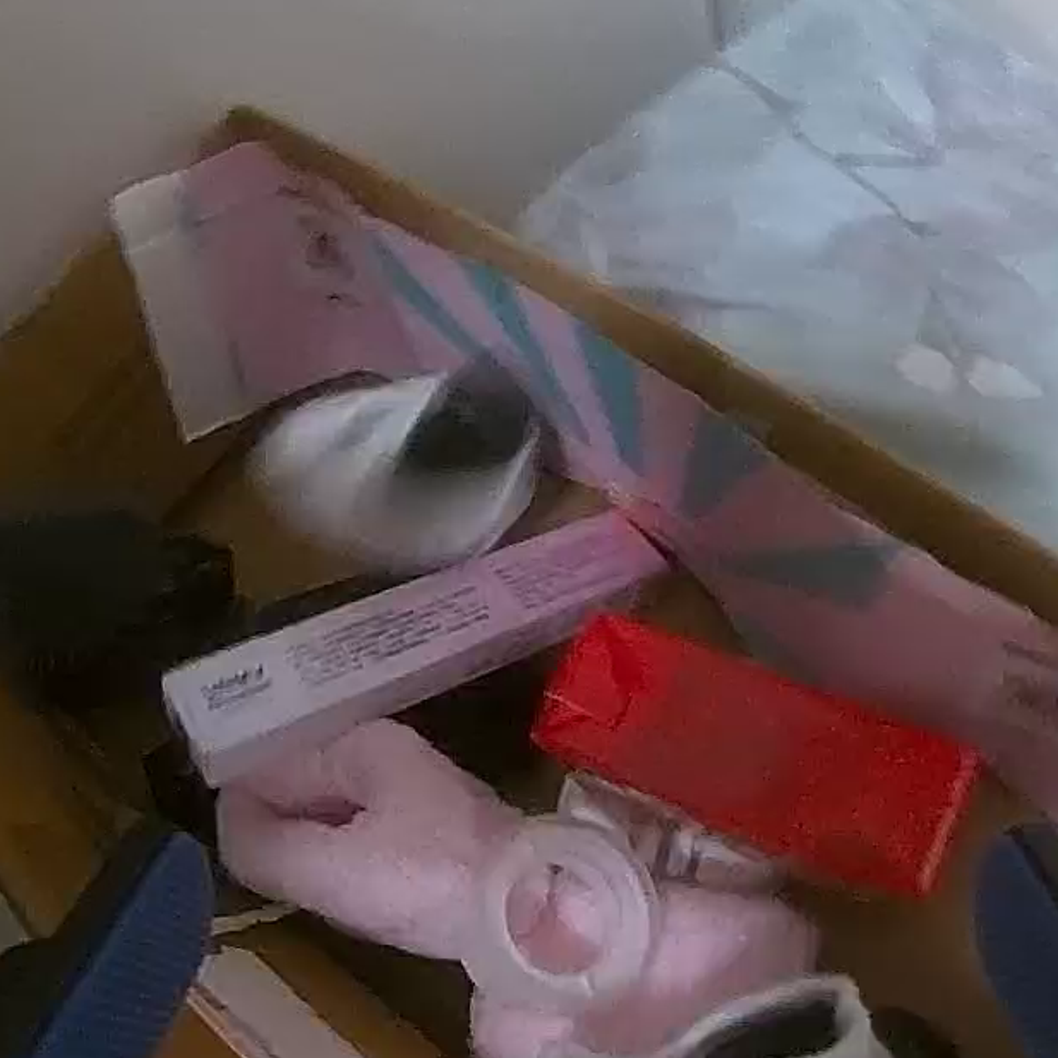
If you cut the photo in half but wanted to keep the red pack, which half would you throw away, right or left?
left
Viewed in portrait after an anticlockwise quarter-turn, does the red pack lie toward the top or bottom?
top
